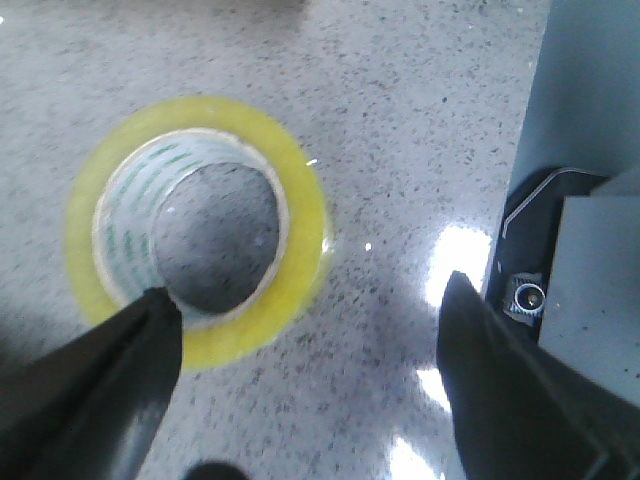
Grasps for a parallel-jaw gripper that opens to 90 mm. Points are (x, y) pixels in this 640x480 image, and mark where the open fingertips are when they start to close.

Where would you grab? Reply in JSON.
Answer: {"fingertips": [[231, 188], [263, 102]]}

